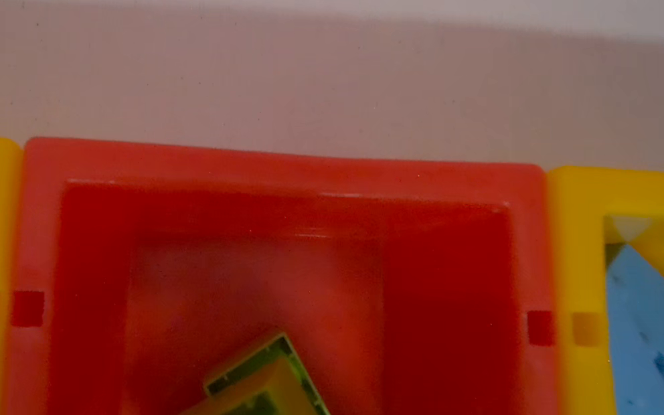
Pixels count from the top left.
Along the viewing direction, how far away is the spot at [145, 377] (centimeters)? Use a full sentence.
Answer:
The spot at [145, 377] has a depth from the camera of 15.4 cm.
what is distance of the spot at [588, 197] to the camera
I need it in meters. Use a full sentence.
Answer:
The camera is separated from the spot at [588, 197] by 0.119 m.
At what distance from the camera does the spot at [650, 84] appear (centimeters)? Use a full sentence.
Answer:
Along the camera's viewing axis, the spot at [650, 84] is 23.0 cm out.
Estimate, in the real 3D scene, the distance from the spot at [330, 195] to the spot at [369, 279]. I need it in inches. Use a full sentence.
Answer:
The estimated distance from the spot at [369, 279] to the spot at [330, 195] is 3.3 in.
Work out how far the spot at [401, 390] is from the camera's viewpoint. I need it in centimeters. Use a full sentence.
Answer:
The range from the camera to the spot at [401, 390] is 16.1 cm.
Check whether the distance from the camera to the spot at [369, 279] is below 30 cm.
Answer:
yep
